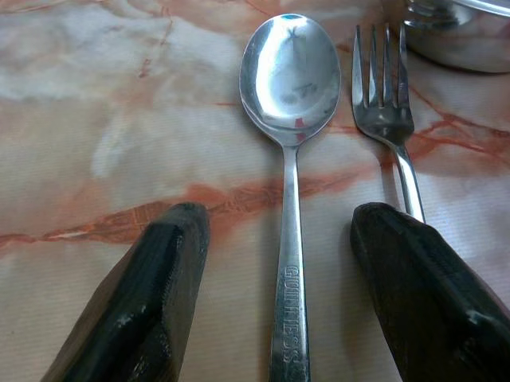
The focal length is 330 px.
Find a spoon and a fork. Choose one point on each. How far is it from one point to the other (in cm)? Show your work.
Spoon: pixel (288, 120), depth: about 12.4 cm
Fork: pixel (390, 120), depth: about 12.9 cm
Difference across the image: about 4.1 cm
Depth difference = 12.9 - 12.4 = 0.5 cm
Distance = sqrt(difference across the image^2 + depth difference^2) = sqrt(4.1^2 + 0.5^2) = 4.1 cm
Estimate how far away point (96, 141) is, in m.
0.13
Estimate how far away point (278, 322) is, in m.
0.09
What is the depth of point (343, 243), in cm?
10.6
